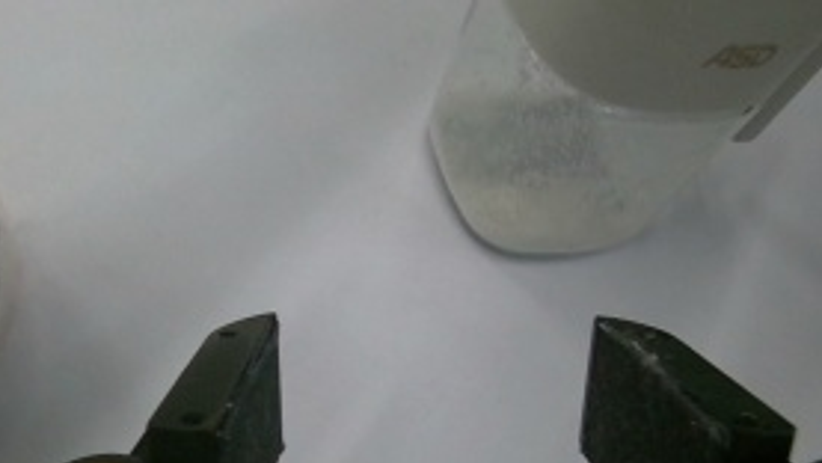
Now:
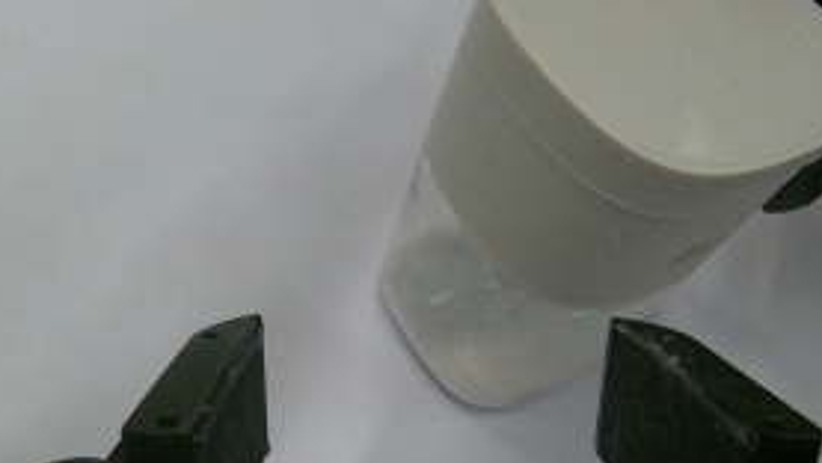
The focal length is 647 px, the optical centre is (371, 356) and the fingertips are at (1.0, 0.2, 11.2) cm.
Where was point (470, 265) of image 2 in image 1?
[523, 112]
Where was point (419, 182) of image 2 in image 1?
[473, 12]
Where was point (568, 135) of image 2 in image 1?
out of view
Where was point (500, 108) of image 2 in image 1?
out of view
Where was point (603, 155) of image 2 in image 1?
out of view
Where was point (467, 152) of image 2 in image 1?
out of view
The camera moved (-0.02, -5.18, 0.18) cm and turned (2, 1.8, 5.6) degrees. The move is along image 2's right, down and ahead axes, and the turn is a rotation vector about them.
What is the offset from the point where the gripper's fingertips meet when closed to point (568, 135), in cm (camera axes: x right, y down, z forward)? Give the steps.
Match in image 1: out of view, so can't triangulate
Depth by eye ≈ 13.7 cm
Right of the camera = (x − centre x) × depth / focal length = (568 − 371) × 13.7 / 647 = 4.2 cm
Down from the camera = (y − centre y) × depth / focal length = (135 − 356) × 13.7 / 647 = -4.7 cm
From the fingertips = (right, down, depth) − fingertips = (4.2, -4.7, 13.7) − (1.0, 0.2, 11.2) = (3.2, -4.9, 2.5) cm
Between the fingers? no
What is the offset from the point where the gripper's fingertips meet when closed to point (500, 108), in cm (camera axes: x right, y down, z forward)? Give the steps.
Match in image 1: out of view, so can't triangulate
Depth by eye ≈ 14.2 cm
Right of the camera = (x − centre x) × depth / focal length = (500 − 371) × 14.2 / 647 = 2.8 cm
Down from the camera = (y − centre y) × depth / focal length = (108 − 356) × 14.2 / 647 = -5.4 cm
From the fingertips = (right, down, depth) − fingertips = (2.8, -5.4, 14.2) − (1.0, 0.2, 11.2) = (1.8, -5.6, 3.0) cm
Between the fingers? no
